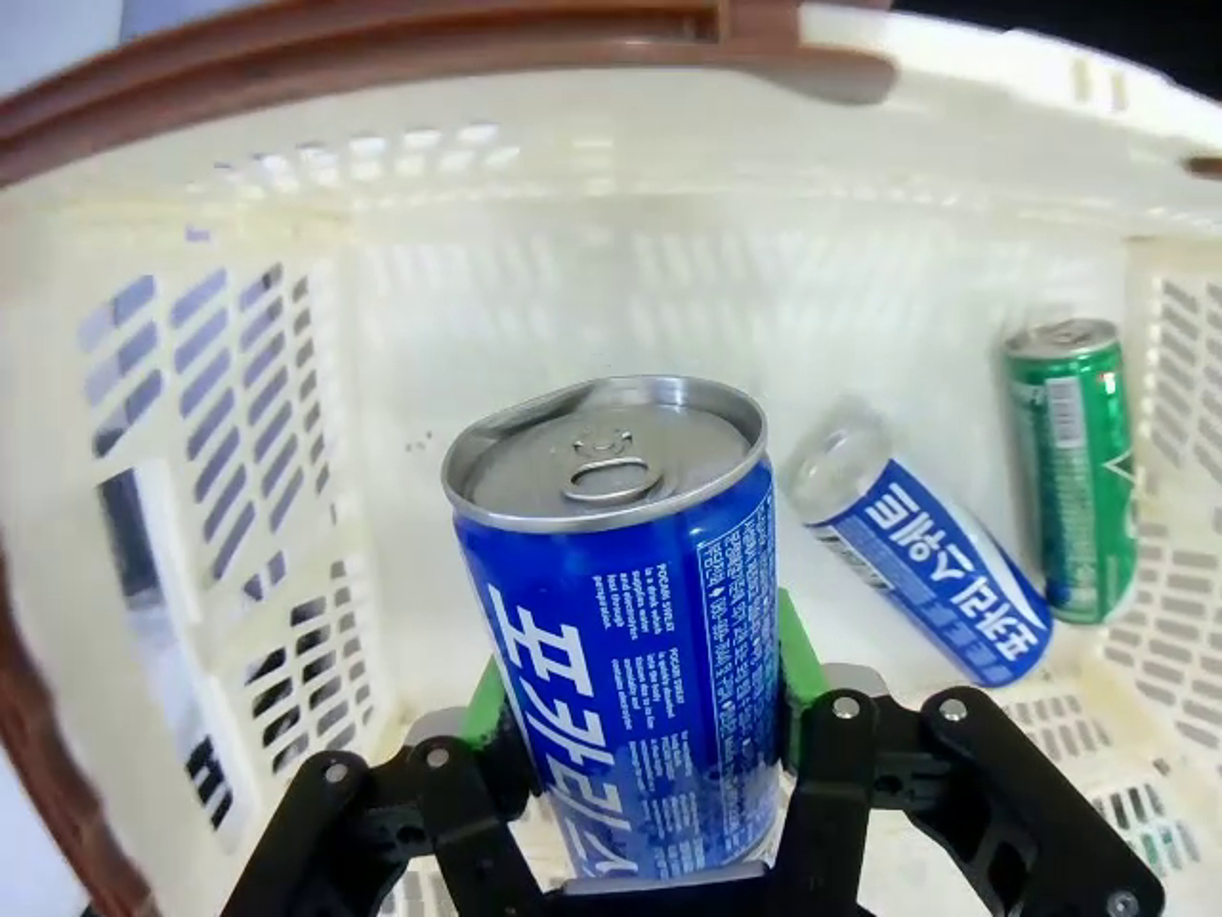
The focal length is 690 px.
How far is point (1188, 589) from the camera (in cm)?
23.1
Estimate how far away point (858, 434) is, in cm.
27.9
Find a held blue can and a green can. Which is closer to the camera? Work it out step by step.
Held blue can: pixel (632, 631), depth ≈ 9.8 cm
Green can: pixel (1074, 469), depth ≈ 24.1 cm
Comparison: 9.8 < 24.1
Closer: held blue can
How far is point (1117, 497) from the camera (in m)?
0.237
